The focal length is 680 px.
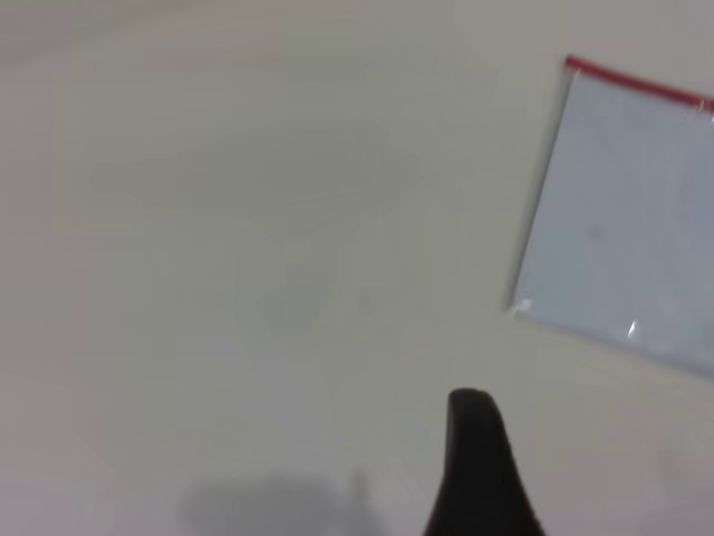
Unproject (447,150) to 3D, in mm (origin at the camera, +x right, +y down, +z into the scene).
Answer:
(69, -105, 570)

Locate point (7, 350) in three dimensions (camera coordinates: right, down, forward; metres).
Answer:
(-0.258, 0.054, 0.499)

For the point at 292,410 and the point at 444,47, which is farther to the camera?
the point at 444,47

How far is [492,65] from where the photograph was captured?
59.8 centimetres

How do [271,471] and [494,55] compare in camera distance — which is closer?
[271,471]

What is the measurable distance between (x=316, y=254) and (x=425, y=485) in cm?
44.8

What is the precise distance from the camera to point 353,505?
0.480 meters

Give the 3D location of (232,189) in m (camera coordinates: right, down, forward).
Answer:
(-0.106, -0.070, 0.549)

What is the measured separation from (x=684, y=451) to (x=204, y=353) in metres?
0.360

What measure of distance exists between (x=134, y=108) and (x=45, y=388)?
233 mm

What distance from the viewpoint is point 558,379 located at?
1.695 ft

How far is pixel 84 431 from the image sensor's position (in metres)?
0.485

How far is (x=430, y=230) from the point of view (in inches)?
21.55

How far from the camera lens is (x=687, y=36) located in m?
0.605

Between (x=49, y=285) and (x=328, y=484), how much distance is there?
10.02 inches

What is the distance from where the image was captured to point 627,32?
60.4 centimetres

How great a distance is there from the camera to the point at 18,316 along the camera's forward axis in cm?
50.7

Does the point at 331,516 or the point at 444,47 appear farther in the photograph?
the point at 444,47

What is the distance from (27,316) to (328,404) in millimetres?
231

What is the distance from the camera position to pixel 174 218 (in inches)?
21.19

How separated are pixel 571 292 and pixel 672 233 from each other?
100 mm
